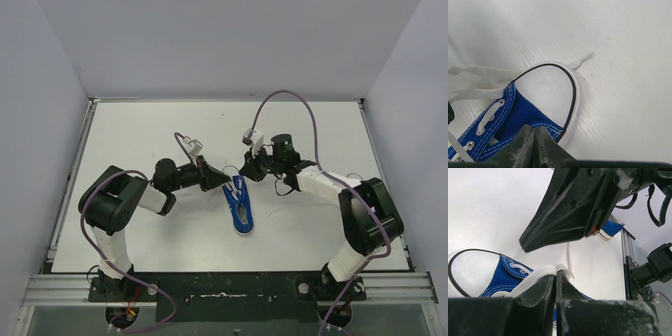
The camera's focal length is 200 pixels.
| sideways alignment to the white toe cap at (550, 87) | 1.8 cm right |
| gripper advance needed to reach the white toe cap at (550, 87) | 8.5 cm |
